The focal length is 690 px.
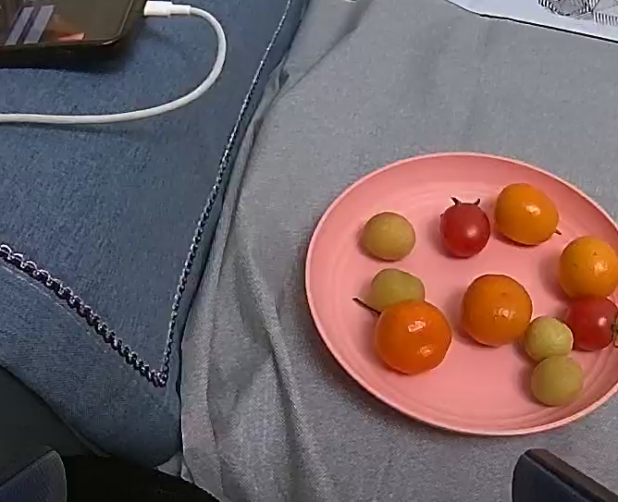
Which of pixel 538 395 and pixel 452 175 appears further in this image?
pixel 452 175

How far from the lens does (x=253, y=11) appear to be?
460mm

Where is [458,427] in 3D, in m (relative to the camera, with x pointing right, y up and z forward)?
(0.073, -0.085, 0.323)

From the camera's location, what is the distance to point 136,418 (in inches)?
11.58

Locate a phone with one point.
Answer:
(3,22)

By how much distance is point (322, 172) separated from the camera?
0.44 metres

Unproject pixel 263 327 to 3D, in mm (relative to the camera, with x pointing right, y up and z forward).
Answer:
(-24, -39, 354)

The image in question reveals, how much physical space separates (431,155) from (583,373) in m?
0.17

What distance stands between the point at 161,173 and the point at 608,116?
1.179 ft

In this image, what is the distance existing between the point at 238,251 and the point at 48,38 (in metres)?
0.16

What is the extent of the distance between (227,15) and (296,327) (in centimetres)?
20.0

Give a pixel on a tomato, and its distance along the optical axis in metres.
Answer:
(465, 227), 0.398 metres

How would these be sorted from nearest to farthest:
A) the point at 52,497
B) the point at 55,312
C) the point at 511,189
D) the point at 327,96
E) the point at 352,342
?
the point at 52,497 → the point at 55,312 → the point at 352,342 → the point at 511,189 → the point at 327,96

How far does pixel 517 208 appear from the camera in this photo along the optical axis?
0.40m

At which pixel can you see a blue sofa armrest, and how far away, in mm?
(91, 189), 285 mm

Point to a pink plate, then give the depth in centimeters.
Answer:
(475, 406), 34.4 centimeters

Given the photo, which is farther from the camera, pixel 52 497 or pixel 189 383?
pixel 189 383

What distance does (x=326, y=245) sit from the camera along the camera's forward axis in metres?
0.40

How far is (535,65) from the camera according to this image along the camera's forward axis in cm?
53.8

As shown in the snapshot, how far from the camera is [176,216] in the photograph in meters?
0.35

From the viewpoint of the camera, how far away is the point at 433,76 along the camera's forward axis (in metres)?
0.53
